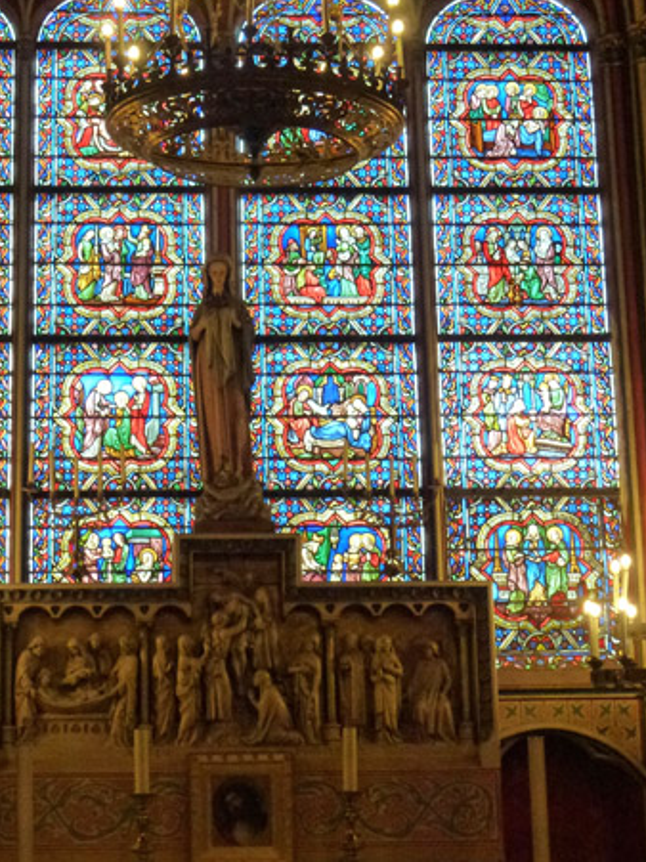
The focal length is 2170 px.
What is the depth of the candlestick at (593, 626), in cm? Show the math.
Endpoints: (592, 600), (592, 659)
True span: about 39.2 cm
Span in pixels = 659 - 600 = 59 px
Distance from the camera = focal length * true span / span in pixels = 2170 * 39.2 / 59 = 1441.8 cm
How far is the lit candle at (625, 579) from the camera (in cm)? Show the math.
Endpoints: (625, 553), (625, 599)
True span: about 33.2 cm
Span in pixels = 599 - 553 = 46 px
Distance from the camera = focal length * true span / span in pixels = 2170 * 33.2 / 46 = 1566.2 cm
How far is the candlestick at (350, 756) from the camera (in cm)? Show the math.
Endpoints: (349, 726), (350, 794)
True span: about 38.8 cm
Span in pixels = sqrt((350 - 349)^2 + (794 - 726)^2) = 68 px
Distance from the camera = focal length * true span / span in pixels = 2170 * 38.8 / 68 = 1238.2 cm
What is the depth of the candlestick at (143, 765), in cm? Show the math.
Endpoints: (142, 725), (141, 795)
True span: about 37.8 cm
Span in pixels = sqrt((142 - 141)^2 + (795 - 725)^2) = 70 px
Distance from the camera = focal length * true span / span in pixels = 2170 * 37.8 / 70 = 1171.8 cm
